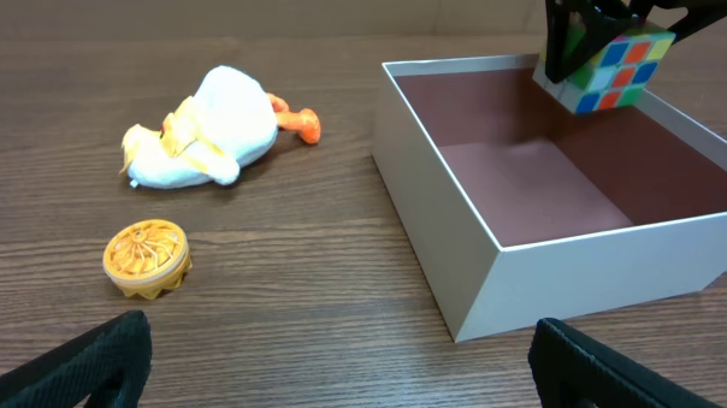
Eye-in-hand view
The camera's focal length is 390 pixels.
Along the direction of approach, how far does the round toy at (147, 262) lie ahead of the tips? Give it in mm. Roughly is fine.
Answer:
approximately 129 mm
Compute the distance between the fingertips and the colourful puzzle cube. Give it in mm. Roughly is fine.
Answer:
approximately 294 mm
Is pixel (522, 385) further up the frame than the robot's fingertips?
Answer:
no
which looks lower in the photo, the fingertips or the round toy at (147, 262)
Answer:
the fingertips
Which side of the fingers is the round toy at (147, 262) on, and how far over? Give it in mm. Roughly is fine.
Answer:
left: 123 mm
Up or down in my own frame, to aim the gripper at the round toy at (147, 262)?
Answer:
down
